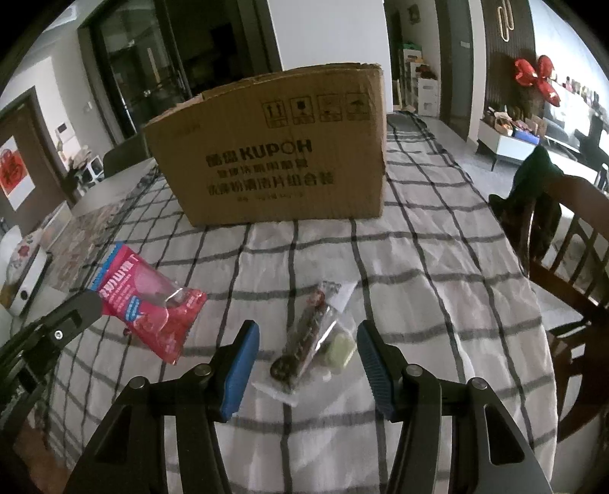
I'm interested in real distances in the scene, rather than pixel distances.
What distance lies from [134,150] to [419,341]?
1.070 metres

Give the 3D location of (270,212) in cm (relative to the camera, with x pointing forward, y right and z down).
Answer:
(24.7, -4.1, -5.3)

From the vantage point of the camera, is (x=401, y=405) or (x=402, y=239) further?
(x=402, y=239)

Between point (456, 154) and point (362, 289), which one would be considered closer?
point (362, 289)

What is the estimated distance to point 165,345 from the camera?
115 mm

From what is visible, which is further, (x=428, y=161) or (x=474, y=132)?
(x=474, y=132)

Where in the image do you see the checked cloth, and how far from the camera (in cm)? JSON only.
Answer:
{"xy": [419, 304], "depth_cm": 16.7}

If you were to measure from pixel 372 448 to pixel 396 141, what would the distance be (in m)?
0.444

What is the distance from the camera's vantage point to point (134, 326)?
4.24 inches

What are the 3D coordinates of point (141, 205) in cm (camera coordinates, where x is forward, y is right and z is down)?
(38.4, -34.4, -11.7)

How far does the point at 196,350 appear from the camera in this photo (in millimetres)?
171

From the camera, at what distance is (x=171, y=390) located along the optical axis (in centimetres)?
6.5

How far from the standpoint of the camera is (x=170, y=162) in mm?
199

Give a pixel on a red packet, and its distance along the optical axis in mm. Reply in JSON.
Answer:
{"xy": [152, 308], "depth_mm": 117}

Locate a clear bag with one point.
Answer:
(316, 334)

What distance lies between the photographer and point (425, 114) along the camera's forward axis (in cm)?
257.6

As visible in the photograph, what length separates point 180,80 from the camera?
105.9 cm

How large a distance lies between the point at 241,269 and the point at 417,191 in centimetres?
22.4

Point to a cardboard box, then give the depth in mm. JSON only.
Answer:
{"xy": [282, 152], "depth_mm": 187}

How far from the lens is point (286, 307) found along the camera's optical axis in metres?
0.187

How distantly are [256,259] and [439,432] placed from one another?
0.208m
